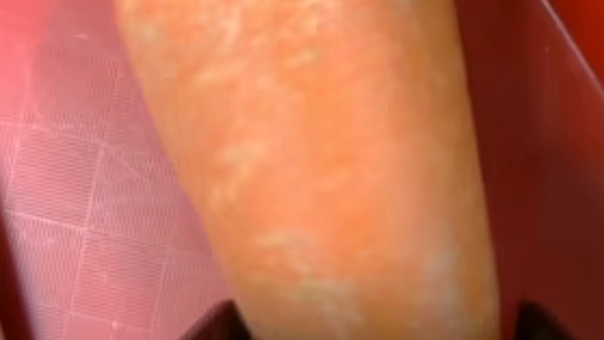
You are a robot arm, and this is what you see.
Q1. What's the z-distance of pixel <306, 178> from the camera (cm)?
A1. Roughly 7.7 centimetres.

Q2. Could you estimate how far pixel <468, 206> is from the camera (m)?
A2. Roughly 0.081 metres.

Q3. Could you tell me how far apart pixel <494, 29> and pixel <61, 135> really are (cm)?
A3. Roughly 6.5 centimetres.

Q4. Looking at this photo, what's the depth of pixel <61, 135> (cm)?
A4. Roughly 10.8 centimetres.

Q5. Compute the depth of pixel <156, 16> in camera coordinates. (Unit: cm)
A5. Roughly 7.7 centimetres.

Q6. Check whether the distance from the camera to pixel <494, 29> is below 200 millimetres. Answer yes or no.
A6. Yes.

